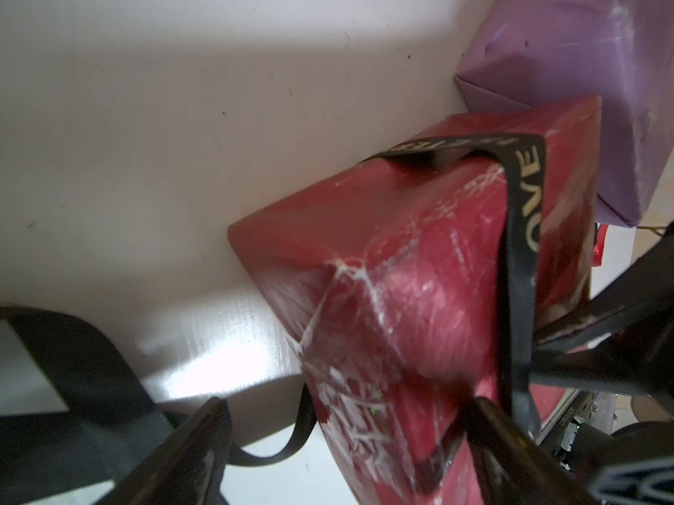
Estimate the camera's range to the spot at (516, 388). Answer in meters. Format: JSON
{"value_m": 0.101}

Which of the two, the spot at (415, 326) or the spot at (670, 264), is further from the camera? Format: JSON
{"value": "spot at (670, 264)"}

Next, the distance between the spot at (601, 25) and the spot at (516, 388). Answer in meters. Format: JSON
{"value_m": 0.135}

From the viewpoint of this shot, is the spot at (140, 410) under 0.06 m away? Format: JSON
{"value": false}

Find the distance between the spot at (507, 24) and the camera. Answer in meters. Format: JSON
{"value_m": 0.140}

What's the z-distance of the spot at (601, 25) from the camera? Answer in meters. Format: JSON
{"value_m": 0.105}

